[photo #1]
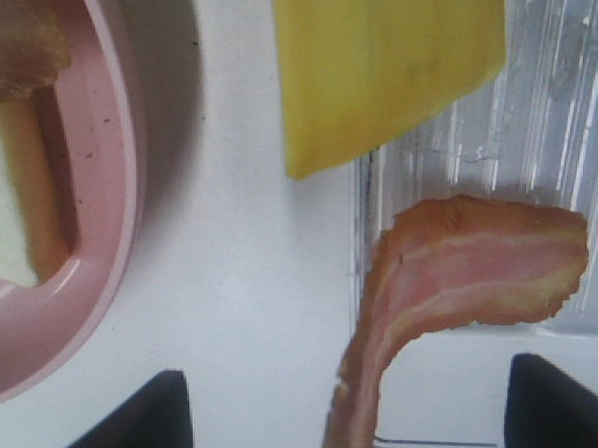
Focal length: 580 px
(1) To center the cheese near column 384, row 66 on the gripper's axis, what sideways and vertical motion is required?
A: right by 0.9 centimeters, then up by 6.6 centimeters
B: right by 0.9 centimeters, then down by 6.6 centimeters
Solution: A
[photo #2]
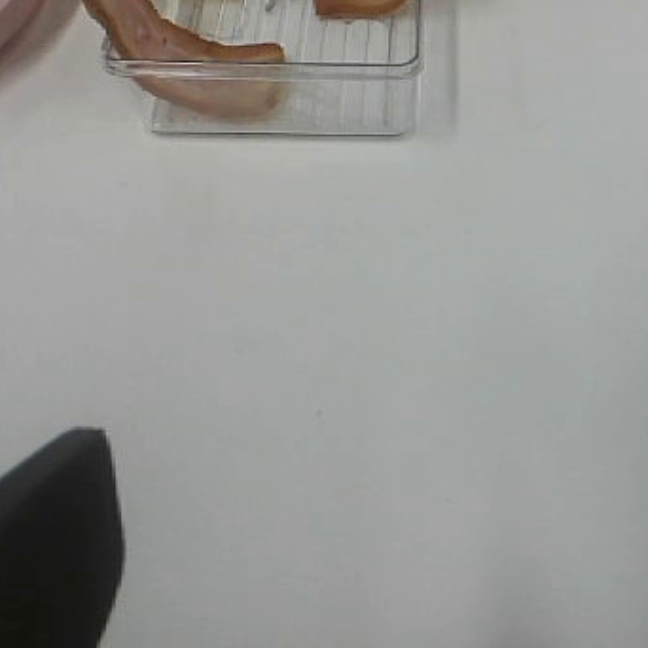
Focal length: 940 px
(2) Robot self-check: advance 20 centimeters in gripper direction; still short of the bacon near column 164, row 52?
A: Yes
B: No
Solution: A
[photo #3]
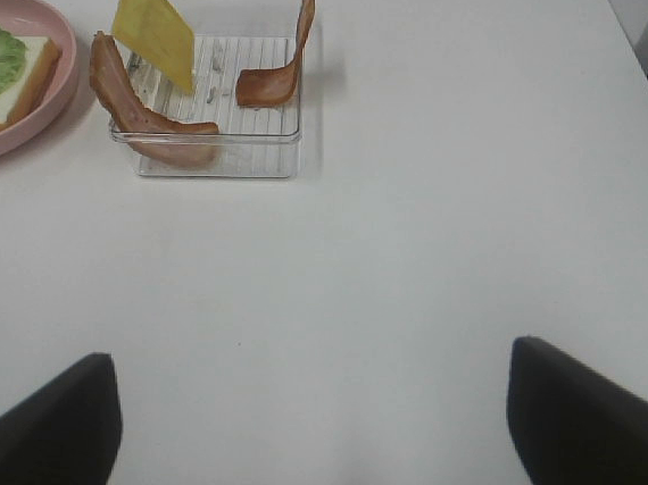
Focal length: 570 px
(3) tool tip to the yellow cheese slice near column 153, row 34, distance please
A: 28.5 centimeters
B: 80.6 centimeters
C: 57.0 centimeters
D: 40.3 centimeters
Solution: D
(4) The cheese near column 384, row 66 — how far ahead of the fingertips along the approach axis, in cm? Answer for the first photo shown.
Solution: 1.4 centimeters
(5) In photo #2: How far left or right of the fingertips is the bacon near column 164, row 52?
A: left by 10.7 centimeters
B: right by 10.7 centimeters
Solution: A
